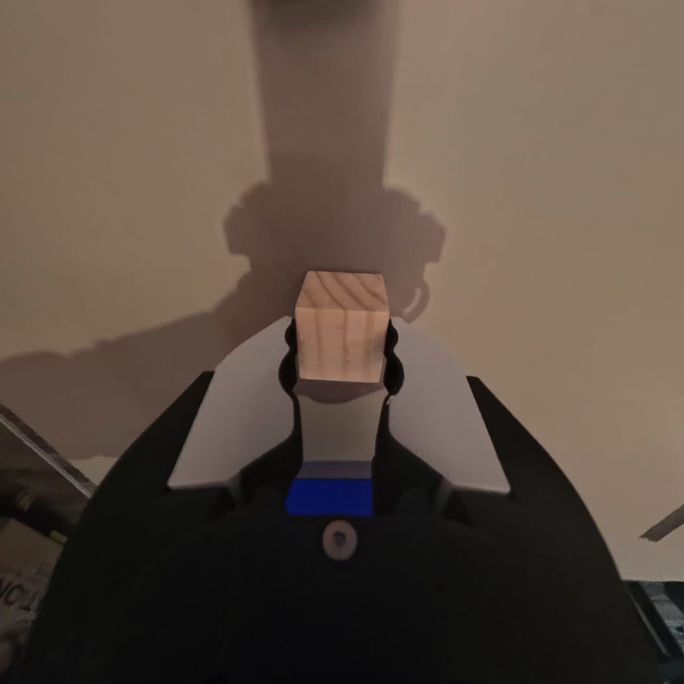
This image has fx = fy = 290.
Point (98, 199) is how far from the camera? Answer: The depth is 13.2cm.
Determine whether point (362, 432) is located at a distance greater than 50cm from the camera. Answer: no
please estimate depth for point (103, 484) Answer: Estimated at 6.0cm.
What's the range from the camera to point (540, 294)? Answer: Its depth is about 15.2cm.
